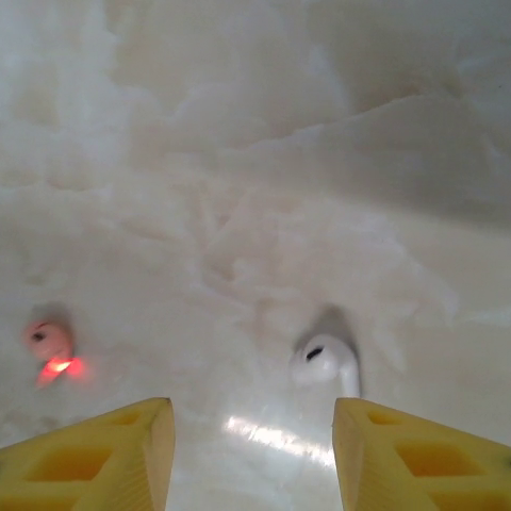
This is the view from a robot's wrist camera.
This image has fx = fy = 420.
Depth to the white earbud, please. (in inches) 6.1 inches
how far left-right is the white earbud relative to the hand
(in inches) Right by 1.1 inches
